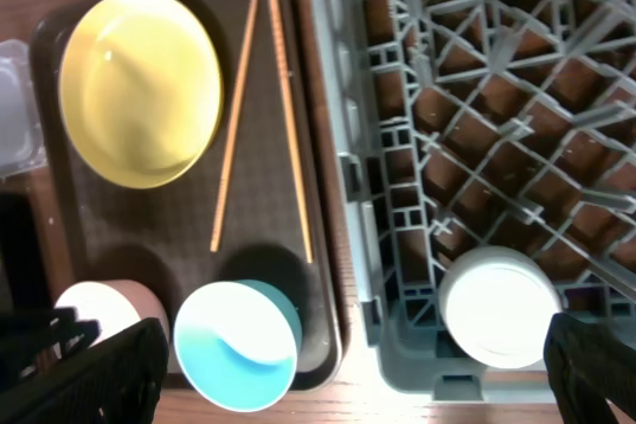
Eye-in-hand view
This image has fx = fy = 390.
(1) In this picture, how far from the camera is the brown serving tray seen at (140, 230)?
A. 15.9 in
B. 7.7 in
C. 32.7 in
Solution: A.
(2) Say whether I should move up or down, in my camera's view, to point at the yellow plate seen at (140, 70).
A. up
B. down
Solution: A.
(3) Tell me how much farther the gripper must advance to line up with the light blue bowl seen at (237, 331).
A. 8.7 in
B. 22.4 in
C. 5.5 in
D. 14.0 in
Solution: A.
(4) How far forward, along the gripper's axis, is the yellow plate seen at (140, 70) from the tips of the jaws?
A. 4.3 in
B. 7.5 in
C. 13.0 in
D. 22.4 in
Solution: C.
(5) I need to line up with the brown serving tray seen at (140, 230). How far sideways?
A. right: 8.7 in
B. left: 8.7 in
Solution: B.
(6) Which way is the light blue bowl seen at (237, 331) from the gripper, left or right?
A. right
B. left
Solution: B.
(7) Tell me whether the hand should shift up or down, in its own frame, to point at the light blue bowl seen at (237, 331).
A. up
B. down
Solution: B.
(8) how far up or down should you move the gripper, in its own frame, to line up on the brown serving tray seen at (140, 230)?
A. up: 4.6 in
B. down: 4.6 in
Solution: B.
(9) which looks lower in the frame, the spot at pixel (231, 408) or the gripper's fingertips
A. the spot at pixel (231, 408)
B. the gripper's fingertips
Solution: A.
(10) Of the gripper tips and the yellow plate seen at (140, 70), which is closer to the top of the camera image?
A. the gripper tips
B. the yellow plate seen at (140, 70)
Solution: B.
